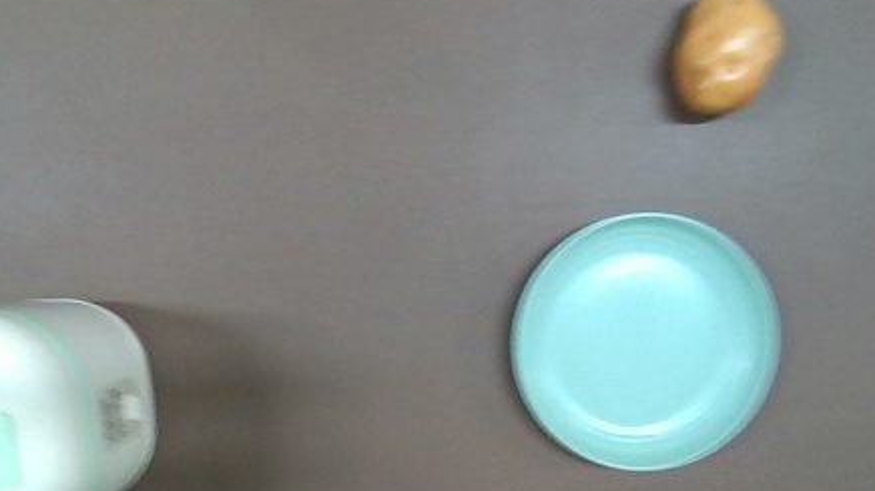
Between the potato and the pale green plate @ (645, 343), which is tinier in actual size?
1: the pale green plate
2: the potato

2

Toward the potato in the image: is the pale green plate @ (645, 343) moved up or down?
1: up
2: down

1

